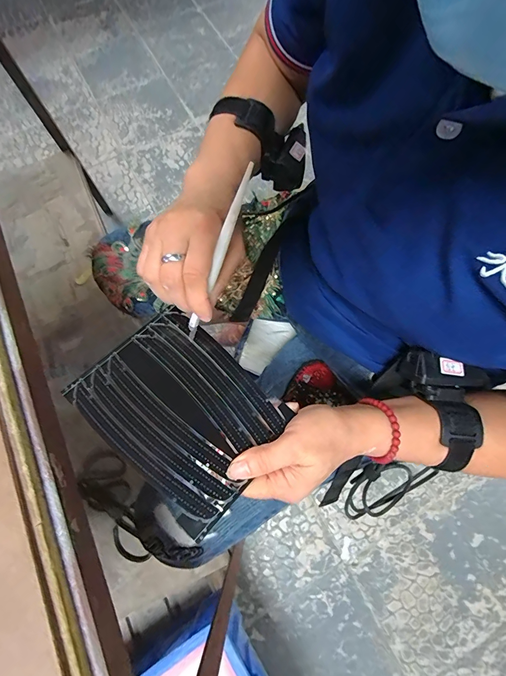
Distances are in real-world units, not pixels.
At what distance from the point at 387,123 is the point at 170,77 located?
4.692 feet

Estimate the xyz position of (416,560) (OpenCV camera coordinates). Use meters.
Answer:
(0.421, 0.574, 0.876)

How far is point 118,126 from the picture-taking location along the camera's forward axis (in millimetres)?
1258

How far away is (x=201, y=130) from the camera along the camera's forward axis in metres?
1.249

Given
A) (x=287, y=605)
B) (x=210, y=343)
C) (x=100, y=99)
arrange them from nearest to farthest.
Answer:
(x=210, y=343)
(x=287, y=605)
(x=100, y=99)

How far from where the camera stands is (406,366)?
1.049ft

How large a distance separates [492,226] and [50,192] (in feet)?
3.349

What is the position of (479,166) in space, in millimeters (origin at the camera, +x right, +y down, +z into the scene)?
(111, -84, 167)

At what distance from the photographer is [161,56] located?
4.261ft

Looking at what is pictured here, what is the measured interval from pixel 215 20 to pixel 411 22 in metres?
1.653

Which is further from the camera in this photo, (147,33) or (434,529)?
(147,33)

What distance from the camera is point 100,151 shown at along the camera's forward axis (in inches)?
47.99

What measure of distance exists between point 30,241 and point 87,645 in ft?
3.017

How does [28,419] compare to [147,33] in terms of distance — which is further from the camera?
[147,33]

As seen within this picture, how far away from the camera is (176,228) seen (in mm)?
256

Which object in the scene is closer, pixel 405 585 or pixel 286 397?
pixel 286 397

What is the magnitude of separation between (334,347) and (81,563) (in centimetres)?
29.9

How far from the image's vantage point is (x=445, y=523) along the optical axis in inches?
35.21

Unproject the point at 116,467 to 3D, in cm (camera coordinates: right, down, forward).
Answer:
(-28.5, 27.1, 71.1)

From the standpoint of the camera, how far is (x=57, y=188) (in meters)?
0.892

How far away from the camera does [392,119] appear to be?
0.663 ft

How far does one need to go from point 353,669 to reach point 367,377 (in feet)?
2.849

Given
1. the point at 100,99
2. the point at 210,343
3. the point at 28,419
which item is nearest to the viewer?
the point at 28,419
